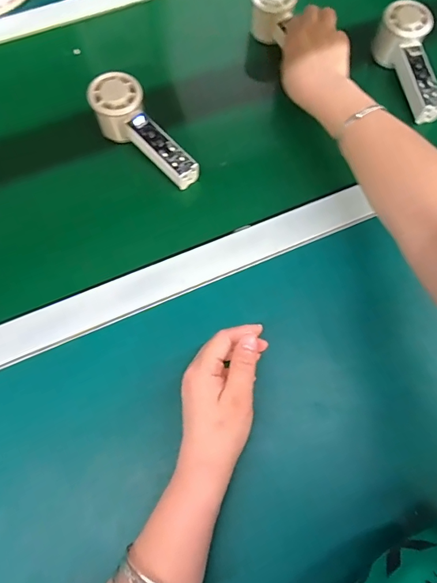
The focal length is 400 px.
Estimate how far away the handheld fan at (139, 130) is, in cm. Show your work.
Opposite edges: (100, 75), (184, 190)
Actual size ~ 16.7 cm
Size in pixels = sqrt((184 - 100)**2 + (190 - 75)**2) = 142 px
Depth = focal length * actual size / size in pixels = 400 * 16.7 / 142 = 47.0 cm
